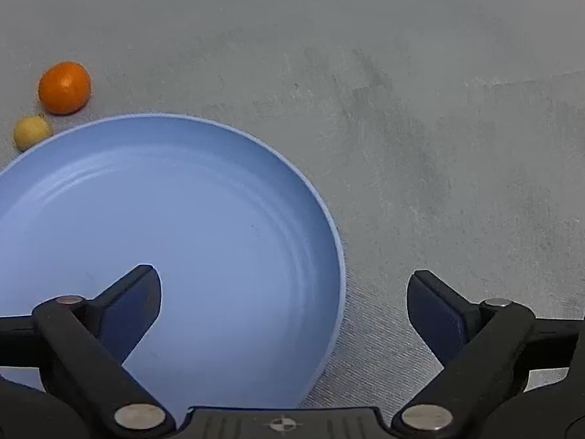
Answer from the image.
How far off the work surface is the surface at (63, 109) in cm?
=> 0.0
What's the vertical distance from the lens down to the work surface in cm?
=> 22.0
